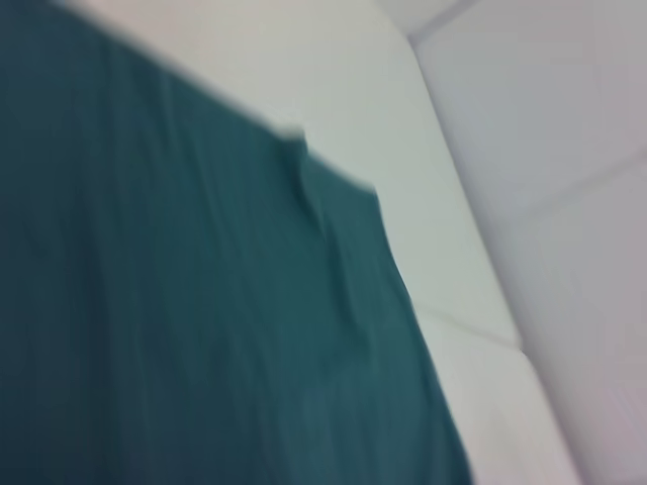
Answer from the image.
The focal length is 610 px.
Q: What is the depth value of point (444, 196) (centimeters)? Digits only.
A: 87.3
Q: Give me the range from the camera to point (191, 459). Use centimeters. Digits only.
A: 31.2
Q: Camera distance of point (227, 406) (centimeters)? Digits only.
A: 34.8
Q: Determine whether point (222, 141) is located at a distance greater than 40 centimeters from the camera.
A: yep
